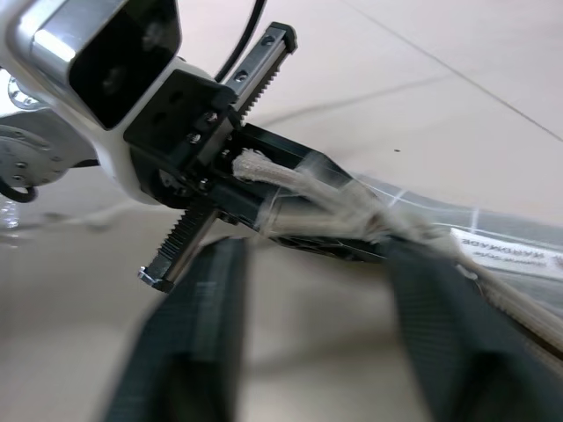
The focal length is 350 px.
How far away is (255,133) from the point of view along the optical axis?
0.488ft

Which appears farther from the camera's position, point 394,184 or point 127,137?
point 394,184

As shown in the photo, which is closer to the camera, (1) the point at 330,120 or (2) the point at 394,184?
(2) the point at 394,184

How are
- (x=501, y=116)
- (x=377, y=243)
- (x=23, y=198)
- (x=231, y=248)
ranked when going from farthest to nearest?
(x=501, y=116)
(x=23, y=198)
(x=377, y=243)
(x=231, y=248)

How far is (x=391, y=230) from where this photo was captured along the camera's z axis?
0.109 meters

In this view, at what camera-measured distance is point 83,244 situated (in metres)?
0.215

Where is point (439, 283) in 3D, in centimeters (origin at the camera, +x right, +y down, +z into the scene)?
(3.5, 1.6, 7.5)

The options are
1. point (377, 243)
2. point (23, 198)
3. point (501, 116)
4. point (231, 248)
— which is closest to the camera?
point (231, 248)

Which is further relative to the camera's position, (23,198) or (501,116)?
(501,116)

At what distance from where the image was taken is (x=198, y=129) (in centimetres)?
13.2

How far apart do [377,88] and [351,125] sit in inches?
2.10

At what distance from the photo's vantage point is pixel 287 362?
5.56 inches

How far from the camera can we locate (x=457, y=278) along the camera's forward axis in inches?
2.96

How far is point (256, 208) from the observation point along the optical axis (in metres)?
0.128

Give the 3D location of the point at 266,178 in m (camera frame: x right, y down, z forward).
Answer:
(-0.003, -0.012, 0.125)

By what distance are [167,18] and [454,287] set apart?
0.122m

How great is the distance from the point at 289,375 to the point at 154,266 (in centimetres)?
7.0

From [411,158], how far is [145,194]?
16.3 cm

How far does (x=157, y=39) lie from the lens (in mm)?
121

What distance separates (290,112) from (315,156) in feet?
0.472

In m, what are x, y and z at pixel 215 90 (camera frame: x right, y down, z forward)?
(-0.024, -0.049, 0.140)

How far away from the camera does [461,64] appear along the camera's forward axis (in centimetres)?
28.8
